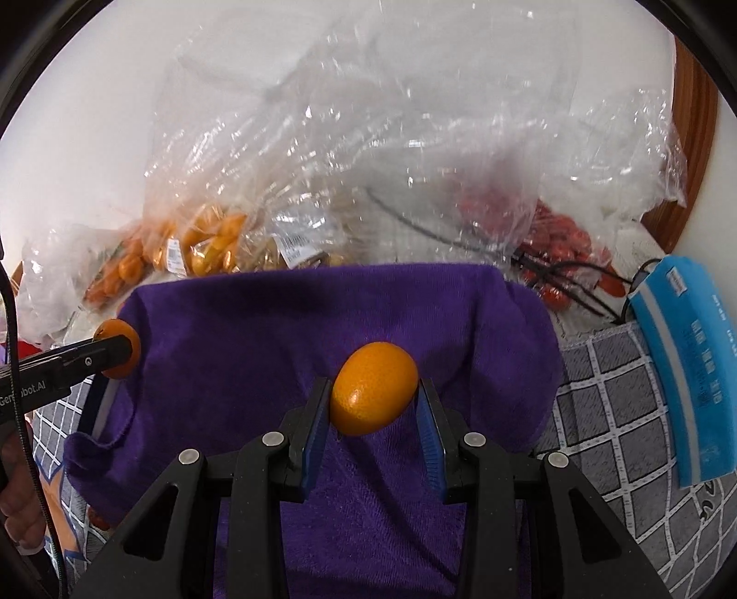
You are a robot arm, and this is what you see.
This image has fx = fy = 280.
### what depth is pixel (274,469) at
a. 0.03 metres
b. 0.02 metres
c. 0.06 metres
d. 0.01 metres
c

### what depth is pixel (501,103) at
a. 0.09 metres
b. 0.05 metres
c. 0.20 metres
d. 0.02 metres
a

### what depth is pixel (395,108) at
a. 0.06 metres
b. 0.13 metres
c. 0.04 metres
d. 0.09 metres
b

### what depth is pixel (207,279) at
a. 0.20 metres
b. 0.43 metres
a

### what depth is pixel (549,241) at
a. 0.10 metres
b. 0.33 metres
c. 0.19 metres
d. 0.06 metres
c

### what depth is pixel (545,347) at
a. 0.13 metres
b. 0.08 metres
a

